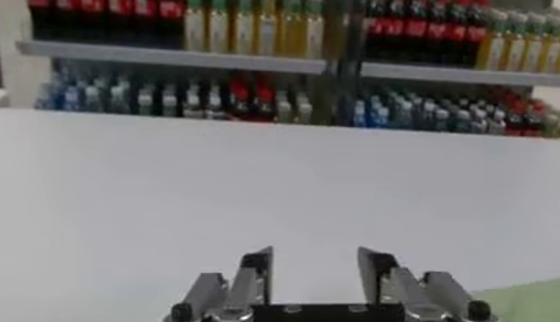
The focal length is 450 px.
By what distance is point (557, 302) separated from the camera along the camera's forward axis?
326 millimetres

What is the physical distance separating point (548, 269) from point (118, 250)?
33.9 centimetres

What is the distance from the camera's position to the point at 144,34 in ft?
4.415

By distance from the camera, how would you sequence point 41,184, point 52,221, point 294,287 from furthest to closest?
point 41,184, point 52,221, point 294,287

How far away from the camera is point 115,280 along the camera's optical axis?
0.303 metres

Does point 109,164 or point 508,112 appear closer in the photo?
point 109,164

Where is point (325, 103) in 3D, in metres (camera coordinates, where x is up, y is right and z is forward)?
(0.185, 0.146, 1.432)

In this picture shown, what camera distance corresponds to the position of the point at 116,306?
0.283 meters

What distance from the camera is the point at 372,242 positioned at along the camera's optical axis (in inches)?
14.71

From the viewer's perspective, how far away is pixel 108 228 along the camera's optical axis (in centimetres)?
35.5

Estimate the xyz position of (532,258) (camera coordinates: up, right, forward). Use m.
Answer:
(-0.082, 0.212, 0.374)

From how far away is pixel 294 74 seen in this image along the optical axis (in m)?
1.639

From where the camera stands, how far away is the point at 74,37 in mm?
1304

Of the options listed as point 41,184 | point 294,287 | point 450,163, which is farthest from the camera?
point 450,163

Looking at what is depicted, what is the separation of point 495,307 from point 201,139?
35.3 centimetres

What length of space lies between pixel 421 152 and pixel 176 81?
1.211 meters

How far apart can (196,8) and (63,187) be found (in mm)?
1032

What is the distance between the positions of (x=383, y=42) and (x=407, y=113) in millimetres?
249

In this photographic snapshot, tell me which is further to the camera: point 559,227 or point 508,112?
point 508,112

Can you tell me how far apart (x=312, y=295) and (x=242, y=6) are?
1.180 meters

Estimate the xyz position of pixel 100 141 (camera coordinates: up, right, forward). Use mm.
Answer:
(22, -199, 502)

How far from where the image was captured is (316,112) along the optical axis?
1520 millimetres

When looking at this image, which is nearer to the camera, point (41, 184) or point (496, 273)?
point (496, 273)
